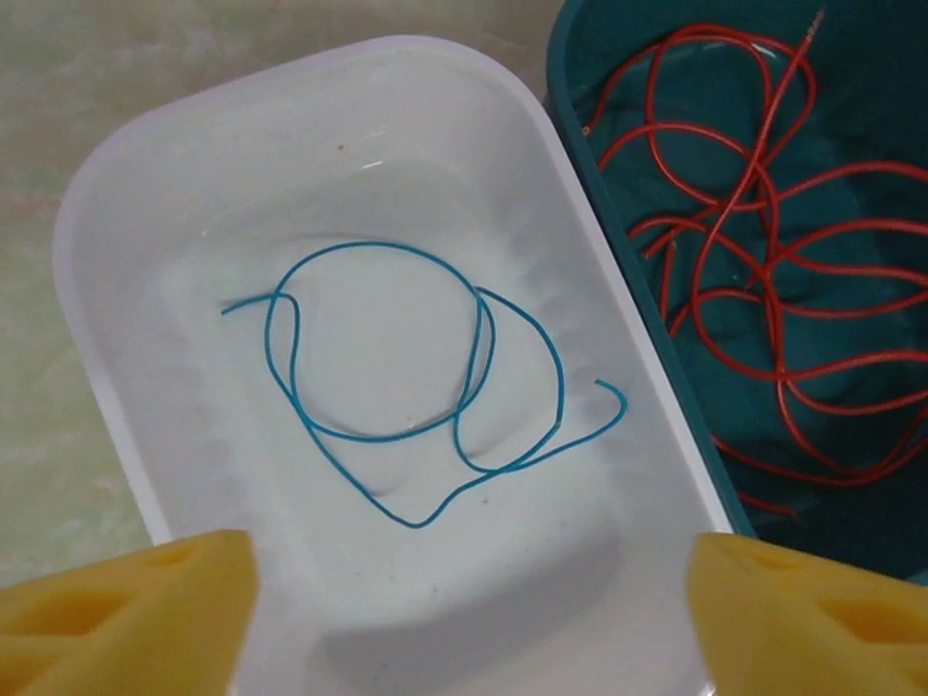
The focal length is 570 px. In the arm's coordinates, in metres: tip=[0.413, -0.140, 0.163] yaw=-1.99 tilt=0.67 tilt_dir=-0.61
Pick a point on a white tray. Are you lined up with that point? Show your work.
White tray: at (145, 435)
Going straight down, the gripper lands at: (421, 468)
Error right in the picture ~ -0.087 m
Error up in the picture ~ 0.013 m
Picture right, in the arm's axes = (cos(yaw), sin(yaw)) = (cos(-1.99), sin(-1.99)) = (-0.407, -0.913)
Picture up, in the arm's axes = (-sin(yaw), cos(yaw)) = (0.913, -0.407)
Move = error right * picture right + error up * picture up = -0.087 * (-0.407, -0.913) + 0.013 * (0.913, -0.407) = (0.047, 0.074) m
New position = tip + move = (0.413, -0.140) + (0.047, 0.074) = (0.460, -0.066) m
Distance to move = sqrt(0.047**2 + 0.074**2) = 0.088 m
Lined up (within 0.02 m)? 0.088 >= 0.02, so no
